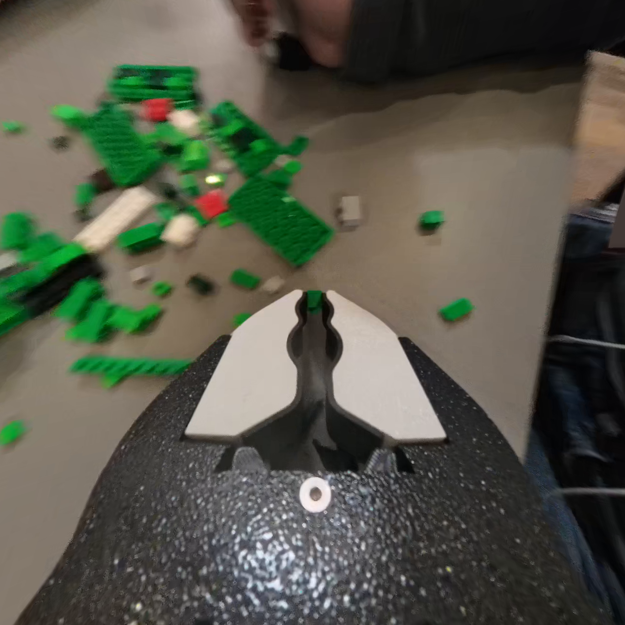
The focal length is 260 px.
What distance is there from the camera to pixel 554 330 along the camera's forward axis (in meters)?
0.239

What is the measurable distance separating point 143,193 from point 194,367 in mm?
150

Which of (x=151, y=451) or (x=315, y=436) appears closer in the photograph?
(x=151, y=451)

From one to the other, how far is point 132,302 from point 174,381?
0.108 meters

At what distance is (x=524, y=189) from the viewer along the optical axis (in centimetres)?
16.6

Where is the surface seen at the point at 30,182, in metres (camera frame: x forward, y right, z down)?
(0.180, -0.194, -0.089)

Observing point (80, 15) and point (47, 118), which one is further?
point (80, 15)

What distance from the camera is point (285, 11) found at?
164mm

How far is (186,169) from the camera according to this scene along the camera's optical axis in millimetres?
176

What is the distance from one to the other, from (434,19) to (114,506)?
26.6cm

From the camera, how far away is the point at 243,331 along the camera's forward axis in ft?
0.321

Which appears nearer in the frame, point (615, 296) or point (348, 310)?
point (348, 310)

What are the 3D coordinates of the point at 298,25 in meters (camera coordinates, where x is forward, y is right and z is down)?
(0.169, -0.009, -0.186)

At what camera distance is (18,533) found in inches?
5.04

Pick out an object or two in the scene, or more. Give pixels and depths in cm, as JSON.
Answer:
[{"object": "red brick", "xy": [211, 204], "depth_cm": 16.6}, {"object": "long white plate", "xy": [116, 215], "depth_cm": 16.8}, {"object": "single green brick", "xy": [456, 309], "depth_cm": 14.5}, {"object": "small grey brick", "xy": [350, 209], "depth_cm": 15.9}, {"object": "small green brick", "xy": [312, 301], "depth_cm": 14.9}, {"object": "green studded plate", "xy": [280, 219], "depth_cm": 16.1}]

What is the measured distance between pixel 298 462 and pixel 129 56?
320 millimetres

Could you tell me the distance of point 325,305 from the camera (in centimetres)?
12.0

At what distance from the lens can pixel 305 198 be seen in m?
0.171
